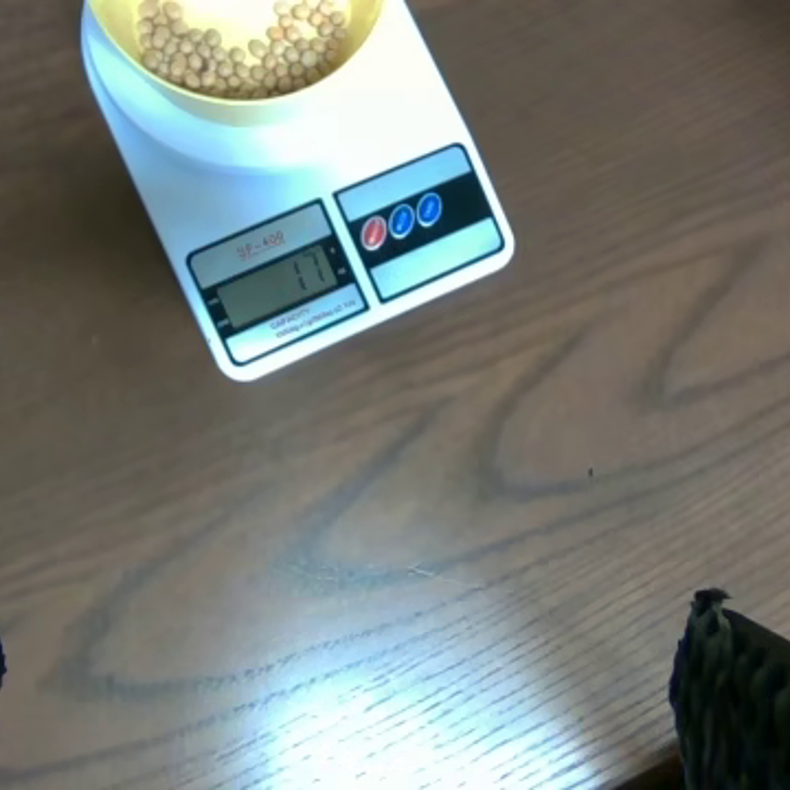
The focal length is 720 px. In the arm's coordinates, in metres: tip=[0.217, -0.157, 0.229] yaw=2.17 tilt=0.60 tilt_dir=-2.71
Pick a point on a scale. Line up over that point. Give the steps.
Scale: pixel (145, 187)
Spot straight below the gripper: (284, 540)
Offset right in the image ≈ -0.065 m
Offset up in the image ≈ 0.155 m
Image right, in the arm's axes = (cos(yaw), sin(yaw)) = (cos(2.17), sin(2.17)) = (-0.564, 0.826)
Image up, in the arm's axes = (-sin(yaw), cos(yaw)) = (-0.826, -0.564)
Move = offset right × image right + offset up × image up = -0.065 × (-0.564, 0.826) + 0.155 × (-0.826, -0.564) = (-0.091, -0.141) m
Goal = tip + move = (0.217, -0.157) + (-0.091, -0.141) = (0.126, -0.298) m
Length of the move = √((-0.091)² + (-0.141)²) = 0.168 m
Already lined up (within 0.02 m)? 0.168 ≥ 0.02, so no
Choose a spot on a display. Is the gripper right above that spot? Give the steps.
Display: pixel (279, 279)
Spot straight below the gripper: (284, 540)
Offset right in the image ≈ -0.005 m
Offset up in the image ≈ 0.117 m
Image right, in the arm's axes = (cos(yaw), sin(yaw)) = (cos(2.17), sin(2.17)) = (-0.564, 0.826)
Image up, in the arm's axes = (-sin(yaw), cos(yaw)) = (-0.826, -0.564)
Move = offset right × image right + offset up × image up = -0.005 × (-0.564, 0.826) + 0.117 × (-0.826, -0.564) = (-0.094, -0.070) m
Goal = tip + move = (0.217, -0.157) + (-0.094, -0.070) = (0.123, -0.227) m
Length of the move = √((-0.094)² + (-0.070)²) = 0.117 m
Lined up (within 0.02 m)? 0.117 ≥ 0.02, so no
